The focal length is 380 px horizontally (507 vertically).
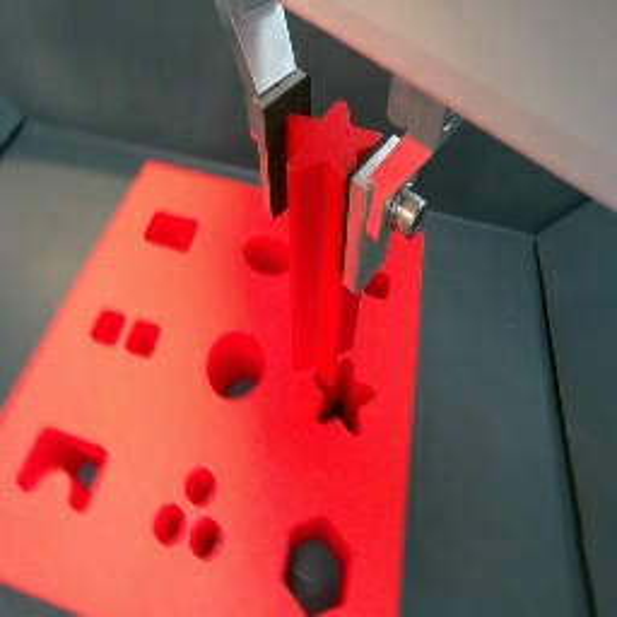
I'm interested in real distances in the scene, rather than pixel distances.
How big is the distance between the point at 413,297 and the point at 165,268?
0.568 ft

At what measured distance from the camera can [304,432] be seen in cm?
21.5

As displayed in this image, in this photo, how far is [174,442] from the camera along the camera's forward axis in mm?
210

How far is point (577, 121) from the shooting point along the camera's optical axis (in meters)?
0.061

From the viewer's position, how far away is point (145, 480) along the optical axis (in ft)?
0.657

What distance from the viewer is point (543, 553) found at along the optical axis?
237 millimetres

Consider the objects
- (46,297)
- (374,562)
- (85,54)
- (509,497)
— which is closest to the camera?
(374,562)

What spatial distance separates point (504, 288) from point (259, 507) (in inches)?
10.10

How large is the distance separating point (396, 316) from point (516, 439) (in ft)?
0.377

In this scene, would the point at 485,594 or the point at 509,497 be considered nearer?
the point at 485,594

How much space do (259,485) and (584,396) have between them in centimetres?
23.2

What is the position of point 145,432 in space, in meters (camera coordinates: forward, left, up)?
(0.212, 0.088, -0.053)

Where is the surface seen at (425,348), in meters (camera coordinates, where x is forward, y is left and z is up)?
(0.298, -0.098, -0.024)

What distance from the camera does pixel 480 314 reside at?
0.314m

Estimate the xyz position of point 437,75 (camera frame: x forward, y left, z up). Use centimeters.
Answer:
(7.1, -2.6, 3.3)

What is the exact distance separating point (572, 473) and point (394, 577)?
0.162 m

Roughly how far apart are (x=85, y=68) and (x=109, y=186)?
86 mm

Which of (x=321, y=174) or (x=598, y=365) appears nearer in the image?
(x=321, y=174)

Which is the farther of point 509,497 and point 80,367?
point 509,497

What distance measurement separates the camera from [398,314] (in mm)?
251

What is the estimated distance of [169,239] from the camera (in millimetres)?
299

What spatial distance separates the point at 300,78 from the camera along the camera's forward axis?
0.128 meters

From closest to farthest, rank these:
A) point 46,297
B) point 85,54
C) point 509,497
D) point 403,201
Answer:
point 403,201 < point 509,497 < point 46,297 < point 85,54
